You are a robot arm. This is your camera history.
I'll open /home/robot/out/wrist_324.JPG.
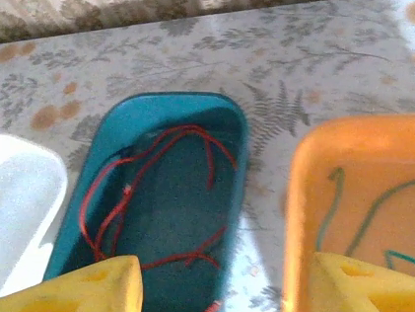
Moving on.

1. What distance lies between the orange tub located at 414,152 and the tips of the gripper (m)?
From the fingertips, the distance to the orange tub located at 414,152 comes to 0.307 m.
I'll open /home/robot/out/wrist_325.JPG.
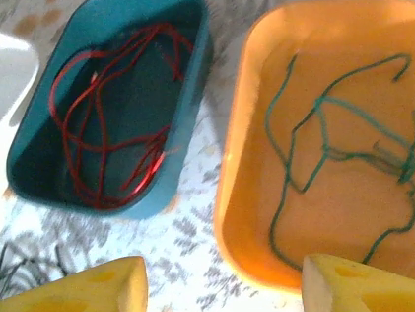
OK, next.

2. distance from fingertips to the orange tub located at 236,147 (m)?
From the end effector fingertips to the orange tub located at 236,147 it is 0.220 m.
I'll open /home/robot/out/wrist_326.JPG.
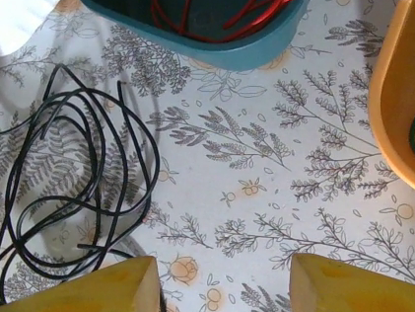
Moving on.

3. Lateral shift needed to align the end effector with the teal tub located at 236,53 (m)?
The side offset from the fingertips to the teal tub located at 236,53 works out to 0.010 m right.
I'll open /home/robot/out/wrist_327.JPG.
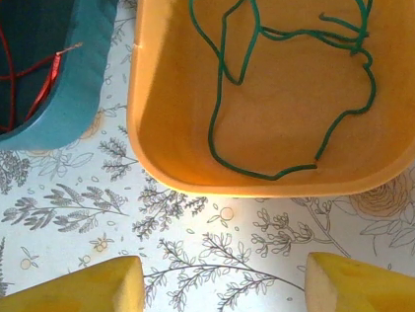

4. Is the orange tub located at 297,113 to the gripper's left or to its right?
Relative to the end effector, the orange tub located at 297,113 falls on the right.
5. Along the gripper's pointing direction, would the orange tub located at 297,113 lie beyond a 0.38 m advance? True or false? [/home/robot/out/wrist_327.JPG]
False
